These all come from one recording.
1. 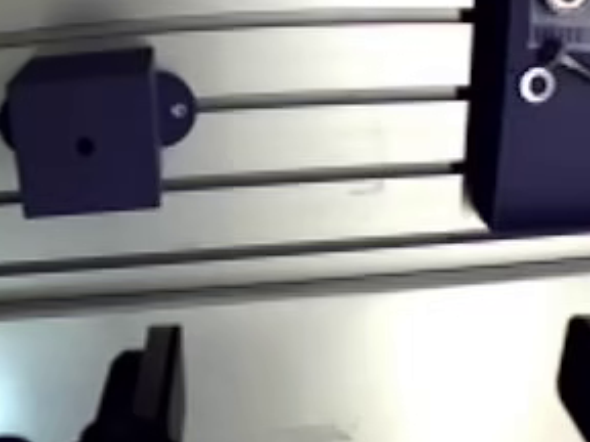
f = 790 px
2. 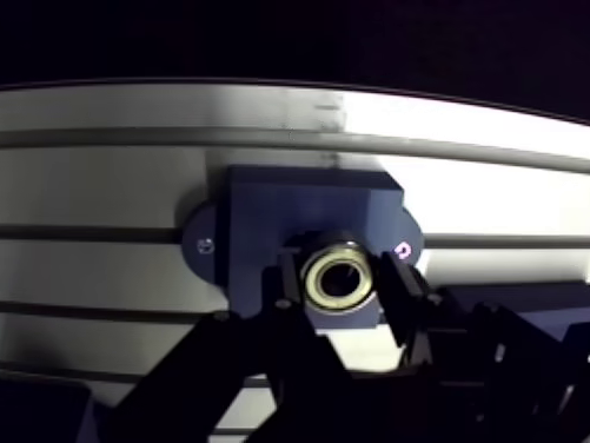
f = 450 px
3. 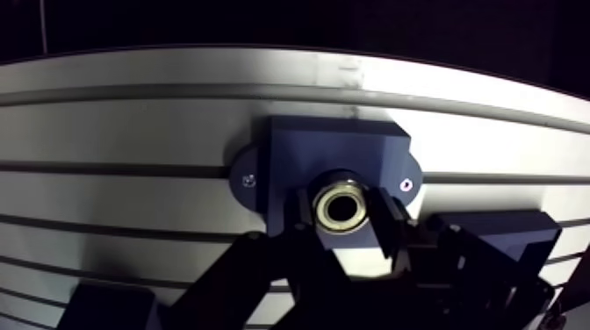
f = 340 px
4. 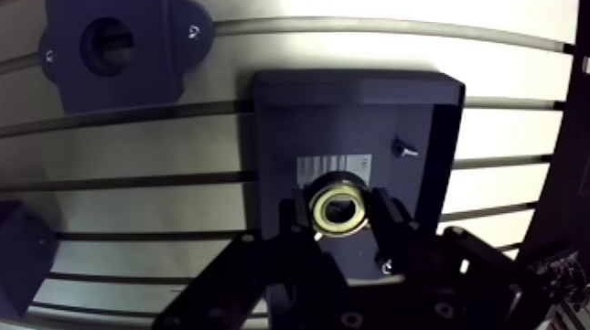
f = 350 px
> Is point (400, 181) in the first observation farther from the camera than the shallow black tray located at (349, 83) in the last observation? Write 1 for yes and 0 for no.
1
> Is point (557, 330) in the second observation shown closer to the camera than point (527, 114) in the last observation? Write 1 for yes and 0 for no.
0
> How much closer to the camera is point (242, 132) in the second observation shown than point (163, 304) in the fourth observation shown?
9.0 cm
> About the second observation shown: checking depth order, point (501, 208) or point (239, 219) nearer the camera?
point (239, 219)
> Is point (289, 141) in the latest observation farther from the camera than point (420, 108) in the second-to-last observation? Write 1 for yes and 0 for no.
1
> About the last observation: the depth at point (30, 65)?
18.7 cm
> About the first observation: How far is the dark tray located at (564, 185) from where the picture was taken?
51.8 cm
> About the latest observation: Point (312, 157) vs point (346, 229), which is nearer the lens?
point (346, 229)
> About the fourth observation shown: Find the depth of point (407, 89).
18.7 cm
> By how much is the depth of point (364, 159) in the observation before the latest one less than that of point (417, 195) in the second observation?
4.7 cm
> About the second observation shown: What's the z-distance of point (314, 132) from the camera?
20.5 cm
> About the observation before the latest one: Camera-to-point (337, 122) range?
18.0 cm
